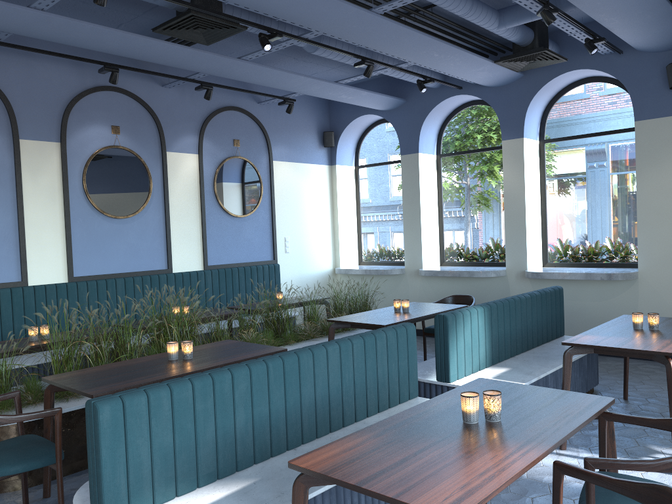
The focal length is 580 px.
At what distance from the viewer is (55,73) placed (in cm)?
632

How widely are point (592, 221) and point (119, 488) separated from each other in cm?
662

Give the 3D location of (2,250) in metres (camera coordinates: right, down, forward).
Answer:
(-3.39, -0.02, 5.92)

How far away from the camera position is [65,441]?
3937 mm

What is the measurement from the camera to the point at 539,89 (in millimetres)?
7208

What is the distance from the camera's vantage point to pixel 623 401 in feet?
16.7

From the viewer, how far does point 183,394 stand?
256 centimetres

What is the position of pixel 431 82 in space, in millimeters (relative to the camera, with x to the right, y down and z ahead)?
(1182, -2099, 7202)

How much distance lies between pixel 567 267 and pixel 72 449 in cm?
611

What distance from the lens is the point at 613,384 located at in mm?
5641

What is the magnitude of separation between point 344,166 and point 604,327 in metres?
5.87

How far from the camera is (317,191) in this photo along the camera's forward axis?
9359 mm

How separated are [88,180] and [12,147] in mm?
833

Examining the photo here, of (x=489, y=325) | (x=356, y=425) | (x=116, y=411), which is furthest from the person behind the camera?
(x=489, y=325)

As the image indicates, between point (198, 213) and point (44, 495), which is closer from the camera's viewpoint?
point (44, 495)

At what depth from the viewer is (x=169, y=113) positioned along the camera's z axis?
7361 mm

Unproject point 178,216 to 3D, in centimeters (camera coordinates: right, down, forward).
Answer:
(-201, -46, 745)

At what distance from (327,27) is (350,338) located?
3.00 meters

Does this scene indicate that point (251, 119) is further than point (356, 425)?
Yes

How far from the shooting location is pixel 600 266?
7.29 m

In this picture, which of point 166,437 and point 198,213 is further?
point 198,213

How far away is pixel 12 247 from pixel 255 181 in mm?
3370

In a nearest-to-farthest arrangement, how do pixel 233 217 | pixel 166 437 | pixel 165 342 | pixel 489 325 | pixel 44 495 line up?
1. pixel 166 437
2. pixel 44 495
3. pixel 489 325
4. pixel 165 342
5. pixel 233 217
